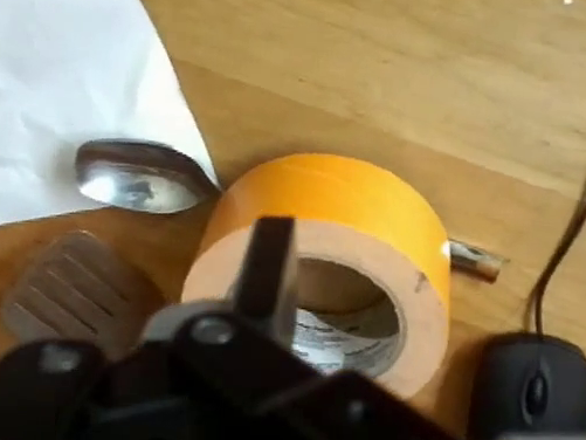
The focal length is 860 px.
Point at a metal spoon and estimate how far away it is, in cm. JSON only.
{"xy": [133, 174], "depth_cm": 40.3}
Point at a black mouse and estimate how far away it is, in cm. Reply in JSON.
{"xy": [533, 379], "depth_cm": 41.2}
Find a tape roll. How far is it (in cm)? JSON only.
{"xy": [372, 239], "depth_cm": 34.5}
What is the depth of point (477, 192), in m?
0.400
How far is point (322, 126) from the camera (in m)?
0.397
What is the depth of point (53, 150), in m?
0.416
